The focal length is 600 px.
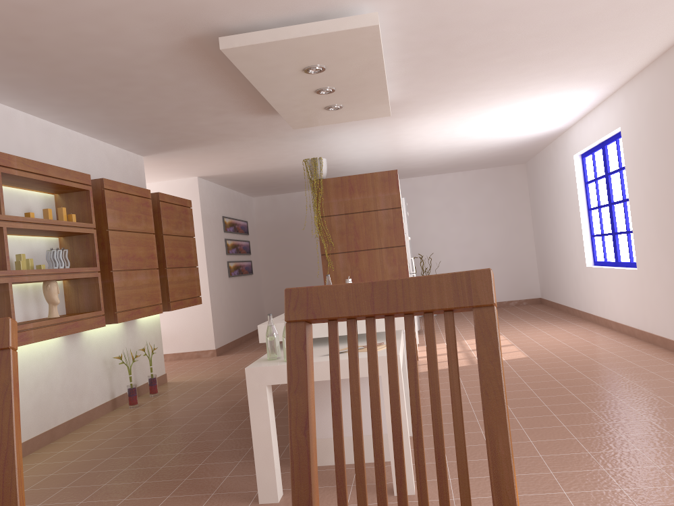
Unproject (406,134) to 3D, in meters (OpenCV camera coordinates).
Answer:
(0.81, -1.38, 6.95)

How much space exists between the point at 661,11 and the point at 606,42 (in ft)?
1.69

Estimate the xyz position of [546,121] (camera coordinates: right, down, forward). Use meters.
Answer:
(2.50, -1.56, 7.14)

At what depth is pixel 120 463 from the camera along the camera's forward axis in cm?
372

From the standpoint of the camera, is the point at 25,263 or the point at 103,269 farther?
the point at 103,269

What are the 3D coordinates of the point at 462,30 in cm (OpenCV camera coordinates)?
(81, -143, 387)

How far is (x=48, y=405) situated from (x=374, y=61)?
3.43m

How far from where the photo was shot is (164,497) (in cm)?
306

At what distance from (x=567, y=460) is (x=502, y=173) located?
833cm

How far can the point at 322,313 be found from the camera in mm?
954

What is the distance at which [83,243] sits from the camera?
15.4 feet

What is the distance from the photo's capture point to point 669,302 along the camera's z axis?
17.3 ft

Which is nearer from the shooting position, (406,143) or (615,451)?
(615,451)

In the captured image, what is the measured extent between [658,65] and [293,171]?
16.4 feet

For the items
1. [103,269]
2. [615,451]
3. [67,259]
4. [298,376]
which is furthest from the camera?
[103,269]

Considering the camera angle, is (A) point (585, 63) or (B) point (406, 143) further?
(B) point (406, 143)

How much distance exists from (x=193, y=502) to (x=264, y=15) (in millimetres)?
2583

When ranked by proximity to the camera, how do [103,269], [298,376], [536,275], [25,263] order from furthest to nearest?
1. [536,275]
2. [103,269]
3. [25,263]
4. [298,376]

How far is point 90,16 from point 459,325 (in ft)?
22.3

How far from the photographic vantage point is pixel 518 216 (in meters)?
10.7

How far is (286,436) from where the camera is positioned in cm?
394

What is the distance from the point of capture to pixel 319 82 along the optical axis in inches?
164

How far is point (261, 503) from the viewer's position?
9.30ft
